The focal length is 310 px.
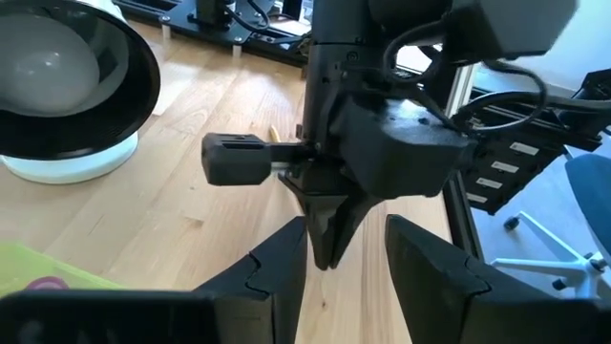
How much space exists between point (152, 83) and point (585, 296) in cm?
169.5

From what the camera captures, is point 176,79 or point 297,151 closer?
point 297,151

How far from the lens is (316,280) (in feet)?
0.82

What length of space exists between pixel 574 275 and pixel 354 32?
164.4 centimetres

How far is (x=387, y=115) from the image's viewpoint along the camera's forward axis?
158 millimetres

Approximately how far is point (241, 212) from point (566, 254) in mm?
1668

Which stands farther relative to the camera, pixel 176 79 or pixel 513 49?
pixel 176 79

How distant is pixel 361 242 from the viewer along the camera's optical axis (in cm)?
28.6

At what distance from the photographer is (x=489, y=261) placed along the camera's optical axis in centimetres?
138.1

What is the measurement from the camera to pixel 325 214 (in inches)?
8.33

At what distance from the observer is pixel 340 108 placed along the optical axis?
0.18m

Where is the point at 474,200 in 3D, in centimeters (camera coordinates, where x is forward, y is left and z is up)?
(60.0, -32.3, -4.8)

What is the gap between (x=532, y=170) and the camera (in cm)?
53.1

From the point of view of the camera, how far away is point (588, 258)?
52.39 inches

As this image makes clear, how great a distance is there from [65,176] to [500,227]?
5.781 feet

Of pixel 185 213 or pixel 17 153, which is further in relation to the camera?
pixel 185 213

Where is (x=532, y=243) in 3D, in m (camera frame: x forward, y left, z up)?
(1.510, -1.106, -0.333)

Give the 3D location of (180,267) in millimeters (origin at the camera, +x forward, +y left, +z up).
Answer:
(233, 96, -69)

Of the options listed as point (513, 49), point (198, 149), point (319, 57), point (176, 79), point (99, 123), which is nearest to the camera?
point (513, 49)

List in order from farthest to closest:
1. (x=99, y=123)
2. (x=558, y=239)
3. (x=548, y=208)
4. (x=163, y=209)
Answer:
(x=548, y=208) → (x=558, y=239) → (x=163, y=209) → (x=99, y=123)

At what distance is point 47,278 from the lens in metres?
0.20

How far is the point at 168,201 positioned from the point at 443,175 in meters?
0.22

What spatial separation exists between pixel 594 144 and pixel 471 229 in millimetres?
357
